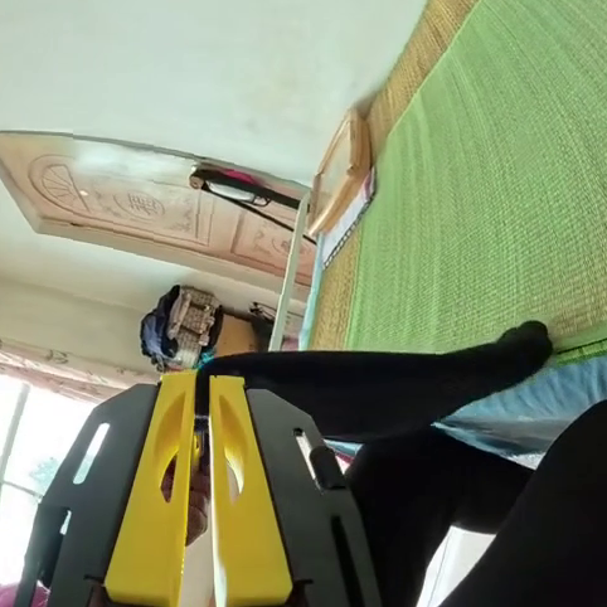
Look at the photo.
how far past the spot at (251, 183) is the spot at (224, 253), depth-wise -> 2.6 ft
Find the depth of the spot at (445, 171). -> 2.3 ft
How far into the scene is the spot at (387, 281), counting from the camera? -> 2.7 ft
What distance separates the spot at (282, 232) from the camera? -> 6.8 ft
